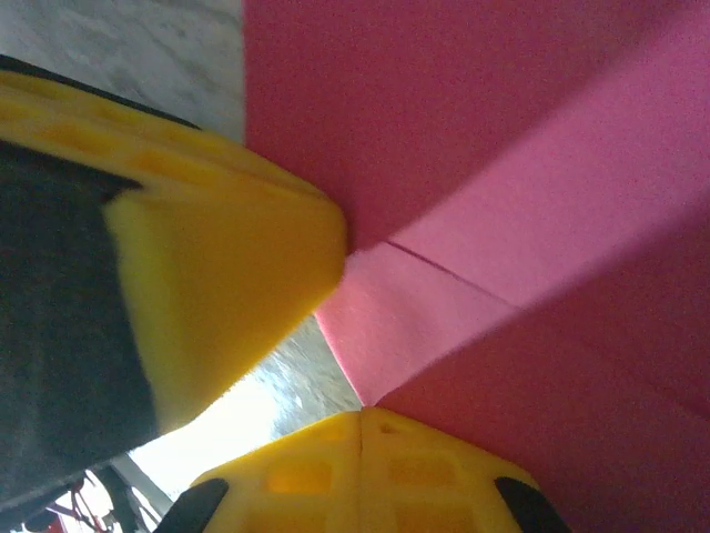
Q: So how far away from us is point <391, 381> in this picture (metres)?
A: 0.085 metres.
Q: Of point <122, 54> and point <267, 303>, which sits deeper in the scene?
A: Point <122, 54>.
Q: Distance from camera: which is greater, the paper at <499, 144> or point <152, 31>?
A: Point <152, 31>.
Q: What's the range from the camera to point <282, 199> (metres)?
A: 0.066 metres.
